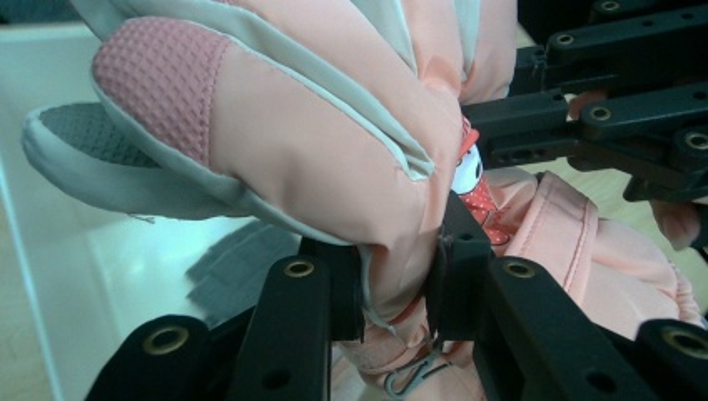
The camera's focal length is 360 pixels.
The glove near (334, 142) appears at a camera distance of 2.9in.
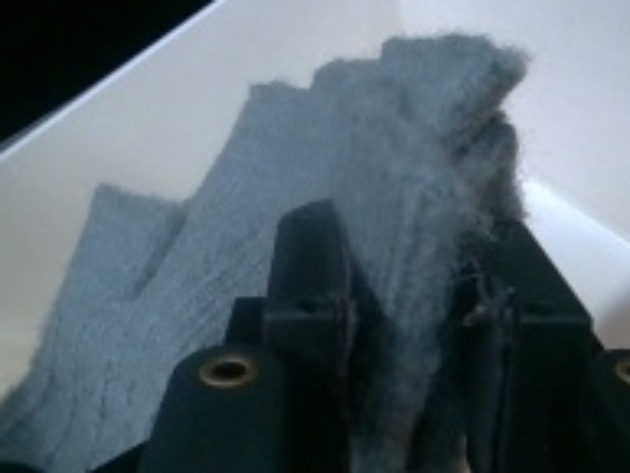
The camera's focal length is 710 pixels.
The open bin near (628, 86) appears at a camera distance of 10.9in.
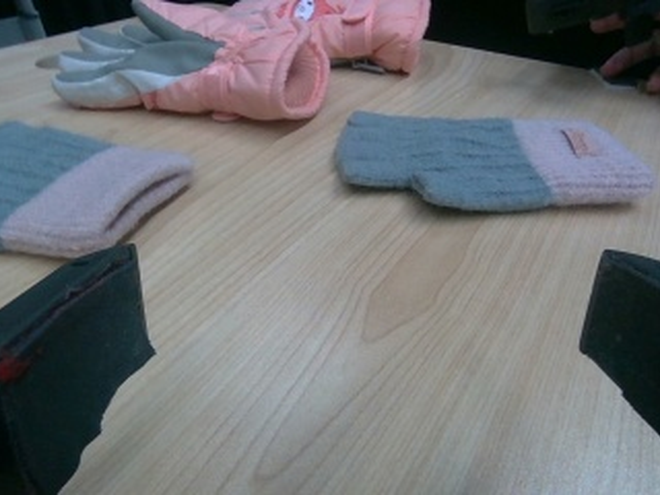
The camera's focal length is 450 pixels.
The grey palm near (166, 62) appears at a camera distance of 11.6in.
